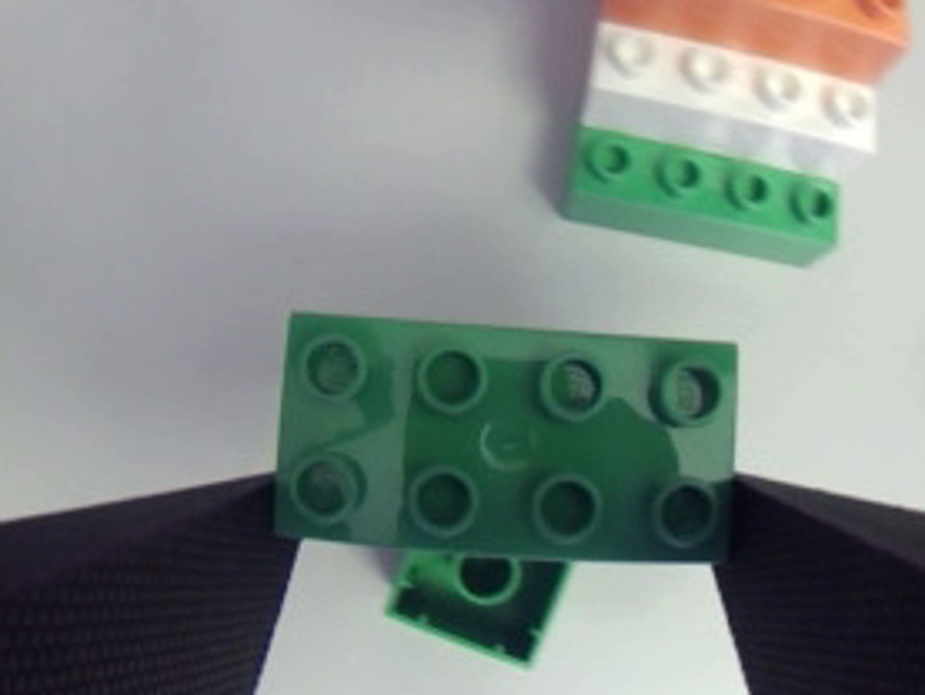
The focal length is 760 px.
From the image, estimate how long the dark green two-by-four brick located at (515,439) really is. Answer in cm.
6.8 cm.
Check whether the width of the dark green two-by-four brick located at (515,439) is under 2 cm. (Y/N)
N.
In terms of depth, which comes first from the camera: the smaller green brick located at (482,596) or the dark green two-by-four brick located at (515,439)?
The dark green two-by-four brick.
